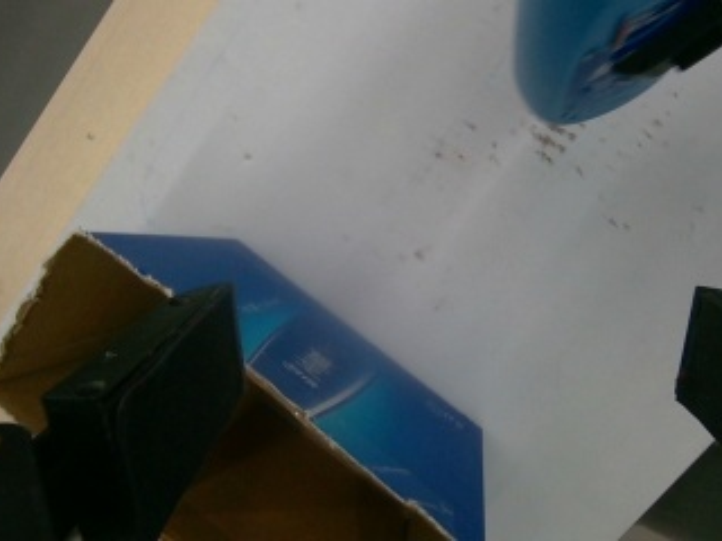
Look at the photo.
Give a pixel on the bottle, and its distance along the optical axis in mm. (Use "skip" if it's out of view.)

column 585, row 57, 170 mm

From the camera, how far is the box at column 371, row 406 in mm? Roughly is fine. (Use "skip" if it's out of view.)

285

